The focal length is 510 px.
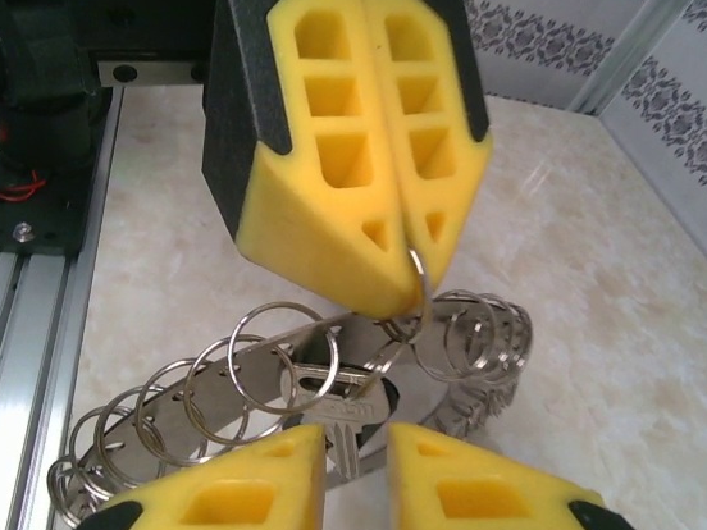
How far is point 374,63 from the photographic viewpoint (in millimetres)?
96

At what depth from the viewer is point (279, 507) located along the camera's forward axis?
0.06m

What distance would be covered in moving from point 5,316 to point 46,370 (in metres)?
0.05

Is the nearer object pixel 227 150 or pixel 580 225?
pixel 227 150

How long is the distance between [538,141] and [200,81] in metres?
0.65

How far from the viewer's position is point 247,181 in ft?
0.31

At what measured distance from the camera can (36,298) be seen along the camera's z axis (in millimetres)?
336

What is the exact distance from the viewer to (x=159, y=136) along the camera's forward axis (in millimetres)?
472

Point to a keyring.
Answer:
(203,410)

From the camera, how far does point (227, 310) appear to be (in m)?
0.38

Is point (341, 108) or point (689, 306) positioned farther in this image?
point (689, 306)

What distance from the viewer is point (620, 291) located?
21.41 inches

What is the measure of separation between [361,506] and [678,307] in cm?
44.3

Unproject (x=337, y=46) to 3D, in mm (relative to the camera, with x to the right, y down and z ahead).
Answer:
(-3, -42, 97)

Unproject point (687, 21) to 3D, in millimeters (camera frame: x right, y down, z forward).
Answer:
(494, -361, 730)

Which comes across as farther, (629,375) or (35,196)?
(629,375)

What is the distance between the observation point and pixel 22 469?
274 millimetres

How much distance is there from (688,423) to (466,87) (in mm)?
479
